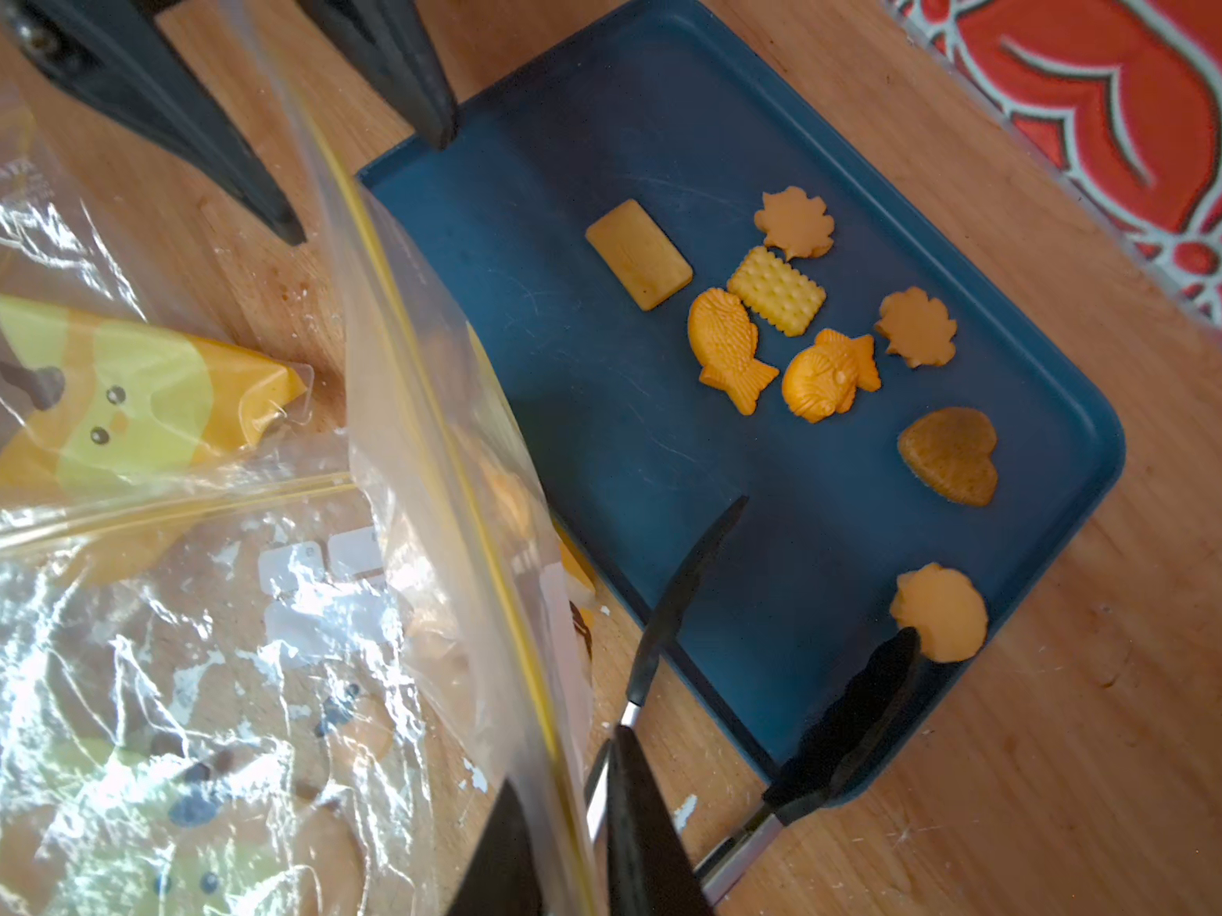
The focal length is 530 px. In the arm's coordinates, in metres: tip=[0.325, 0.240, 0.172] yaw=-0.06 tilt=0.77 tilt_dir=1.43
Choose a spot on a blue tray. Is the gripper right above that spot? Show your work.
Blue tray: at (654, 115)
Going straight down, the gripper lands at: (581, 757)
Gap right in the picture ≈ 0.055 m
Gap up in the picture ≈ 0.305 m
Picture right, in the arm's axes = (cos(yaw), sin(yaw)) = (cos(-0.06), sin(-0.06)) = (0.998, -0.060)
Picture up, in the arm's axes = (-sin(yaw), cos(yaw)) = (0.060, 0.998)
Move = gap right * picture right + gap up * picture up = 0.055 * (0.998, -0.060) + 0.305 * (0.060, 0.998) = (0.073, 0.301) m
New position = tip + move = (0.325, 0.240) + (0.073, 0.301) = (0.398, 0.541) m
Length of the move = sqrt(0.073^2 + 0.301^2) = 0.310 m
Lined up (within 0.02 m)? 0.310 >= 0.02, so no
